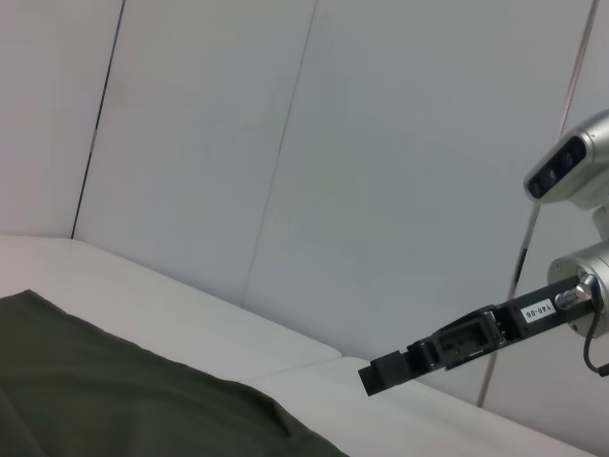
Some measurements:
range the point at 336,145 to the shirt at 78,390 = 53.1 cm
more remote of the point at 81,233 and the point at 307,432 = The point at 81,233
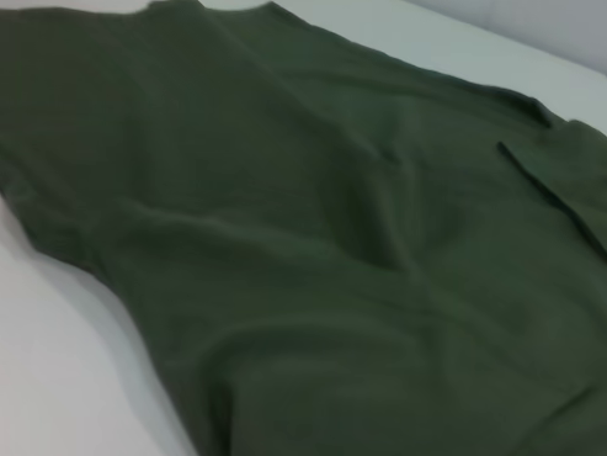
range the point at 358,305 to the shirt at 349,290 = 1.1 cm
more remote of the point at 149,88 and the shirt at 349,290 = The point at 149,88
